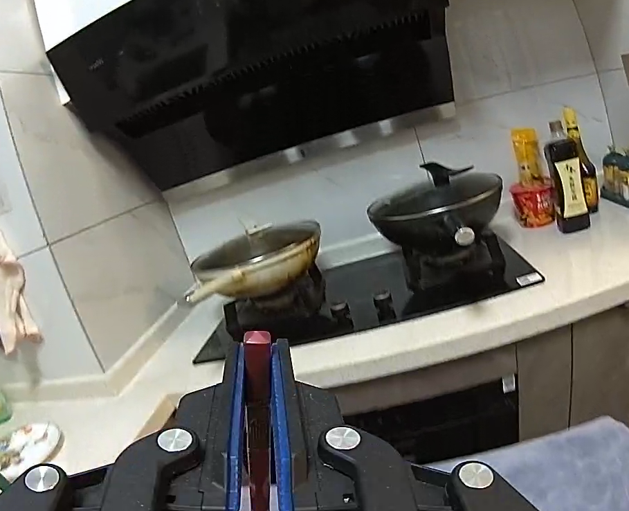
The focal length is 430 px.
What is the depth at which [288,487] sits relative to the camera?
68 mm

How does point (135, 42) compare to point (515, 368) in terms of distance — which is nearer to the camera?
point (515, 368)

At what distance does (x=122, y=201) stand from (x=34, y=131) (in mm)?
341

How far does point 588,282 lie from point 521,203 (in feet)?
1.331

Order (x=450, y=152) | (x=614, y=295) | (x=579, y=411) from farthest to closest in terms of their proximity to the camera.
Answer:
(x=450, y=152)
(x=579, y=411)
(x=614, y=295)

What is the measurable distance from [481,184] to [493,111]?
1.410ft

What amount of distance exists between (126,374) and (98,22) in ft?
2.638

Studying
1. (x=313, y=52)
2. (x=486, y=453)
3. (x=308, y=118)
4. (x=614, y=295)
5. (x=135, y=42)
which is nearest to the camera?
(x=486, y=453)

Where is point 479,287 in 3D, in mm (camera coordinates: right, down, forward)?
(342, 66, 836)

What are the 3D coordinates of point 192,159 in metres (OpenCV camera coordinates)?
(-0.341, -0.273, 1.159)

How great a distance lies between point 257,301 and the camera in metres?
1.051

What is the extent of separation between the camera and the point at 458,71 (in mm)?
1120

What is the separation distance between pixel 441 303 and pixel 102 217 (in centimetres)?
80.4

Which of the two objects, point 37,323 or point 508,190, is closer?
point 37,323

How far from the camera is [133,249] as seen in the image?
42.00 inches

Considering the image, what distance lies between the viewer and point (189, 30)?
80.3cm

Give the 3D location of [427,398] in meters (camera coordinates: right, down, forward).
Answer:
(0.217, 0.266, 0.757)

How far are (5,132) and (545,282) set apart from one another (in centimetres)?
113.7

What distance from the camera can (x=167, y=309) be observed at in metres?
1.164

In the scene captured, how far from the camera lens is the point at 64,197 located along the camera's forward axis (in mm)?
828

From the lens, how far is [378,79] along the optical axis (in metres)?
1.027

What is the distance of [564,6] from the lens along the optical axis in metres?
1.009
